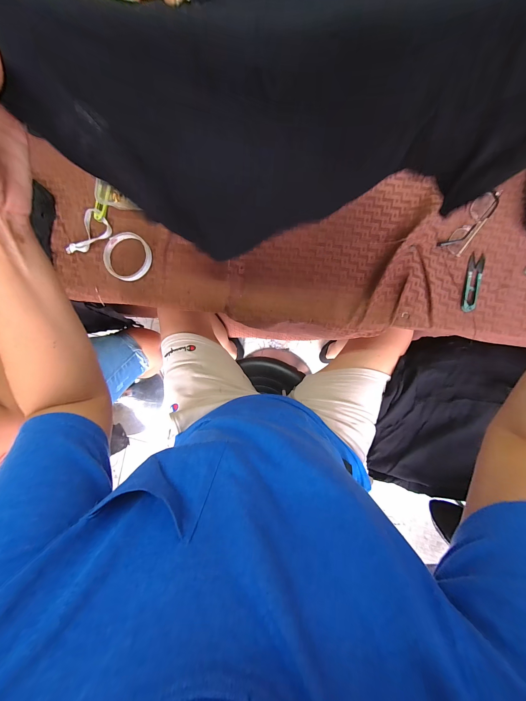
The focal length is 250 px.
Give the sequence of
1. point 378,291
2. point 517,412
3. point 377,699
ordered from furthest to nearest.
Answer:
1. point 378,291
2. point 517,412
3. point 377,699

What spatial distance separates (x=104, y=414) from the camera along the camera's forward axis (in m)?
0.338

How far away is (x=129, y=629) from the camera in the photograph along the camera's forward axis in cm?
16.6

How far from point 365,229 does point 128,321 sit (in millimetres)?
625

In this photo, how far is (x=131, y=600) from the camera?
180 millimetres

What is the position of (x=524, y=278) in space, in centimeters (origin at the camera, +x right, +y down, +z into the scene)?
(44.8, -12.4, 43.2)

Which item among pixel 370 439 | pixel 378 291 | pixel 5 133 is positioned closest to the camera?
pixel 5 133

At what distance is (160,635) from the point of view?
163 mm

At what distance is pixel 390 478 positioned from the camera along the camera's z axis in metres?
0.553

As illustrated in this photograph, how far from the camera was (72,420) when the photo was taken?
276mm

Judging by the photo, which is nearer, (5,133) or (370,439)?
(5,133)

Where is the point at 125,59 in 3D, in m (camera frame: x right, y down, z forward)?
(-0.107, -0.226, 0.196)

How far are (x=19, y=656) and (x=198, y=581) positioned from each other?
0.102m

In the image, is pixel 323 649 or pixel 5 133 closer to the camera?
pixel 323 649

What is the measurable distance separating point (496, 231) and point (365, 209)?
0.738 feet

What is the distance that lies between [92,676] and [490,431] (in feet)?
1.272

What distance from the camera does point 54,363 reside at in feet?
0.913

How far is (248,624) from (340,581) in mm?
79

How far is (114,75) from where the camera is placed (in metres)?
0.202

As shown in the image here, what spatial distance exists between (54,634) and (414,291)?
56.6 cm

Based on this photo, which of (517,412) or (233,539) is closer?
(233,539)

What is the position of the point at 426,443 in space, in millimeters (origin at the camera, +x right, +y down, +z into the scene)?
(343, 195, 530)

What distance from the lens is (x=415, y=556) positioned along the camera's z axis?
222 millimetres
